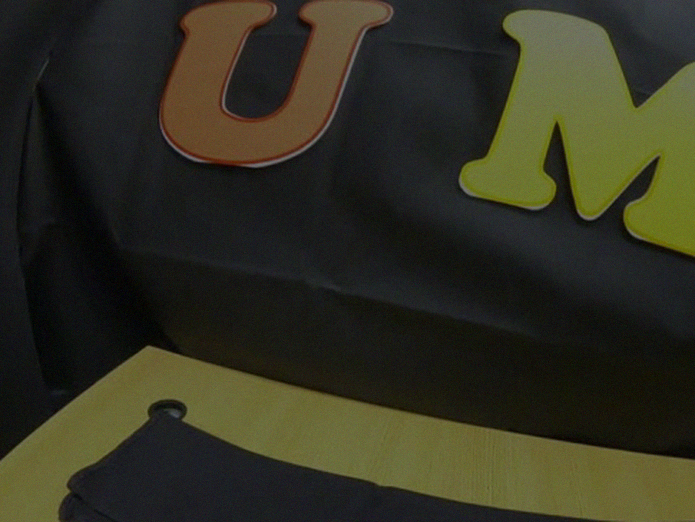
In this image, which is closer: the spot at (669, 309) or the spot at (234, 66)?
The spot at (669, 309).
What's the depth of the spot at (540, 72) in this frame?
About 18.0 inches.
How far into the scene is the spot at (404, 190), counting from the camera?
About 21.2 inches.
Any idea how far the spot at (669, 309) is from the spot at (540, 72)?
About 14.1 inches.
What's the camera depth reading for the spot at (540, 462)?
About 20.0 inches.
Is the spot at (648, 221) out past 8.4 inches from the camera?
Yes.
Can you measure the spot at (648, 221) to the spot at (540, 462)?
About 15.1 inches.
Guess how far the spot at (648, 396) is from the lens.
About 19.3 inches.
